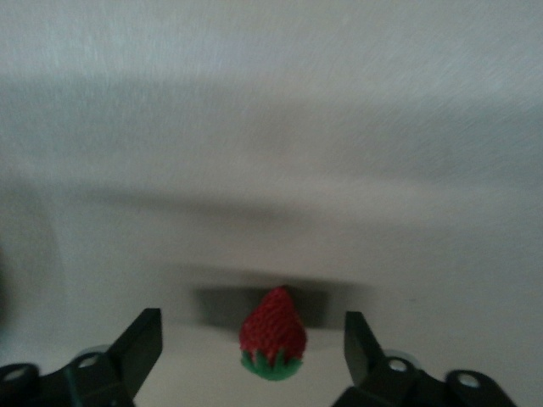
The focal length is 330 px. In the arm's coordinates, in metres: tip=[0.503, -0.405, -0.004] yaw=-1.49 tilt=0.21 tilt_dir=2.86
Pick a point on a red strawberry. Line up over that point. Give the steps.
Red strawberry: pixel (272, 334)
Where the gripper would land: (253, 331)
Offset right in the image ≈ 0.012 m
Offset up in the image ≈ 0.016 m
Image right, in the arm's axes = (cos(yaw), sin(yaw)) = (cos(-1.49), sin(-1.49)) = (0.081, -0.997)
Image up, in the arm's axes = (-sin(yaw), cos(yaw)) = (0.997, 0.081)
Move = offset right * image right + offset up * image up = 0.012 * (0.081, -0.997) + 0.016 * (0.997, 0.081) = (0.017, -0.011) m
Goal = tip + move = (0.503, -0.405) + (0.017, -0.011) = (0.520, -0.416) m
Distance to move = sqrt(0.017^2 + (-0.011)^2) = 0.02025 m
Already lined up (within 0.02 m)? 0.02025 >= 0.02, so no
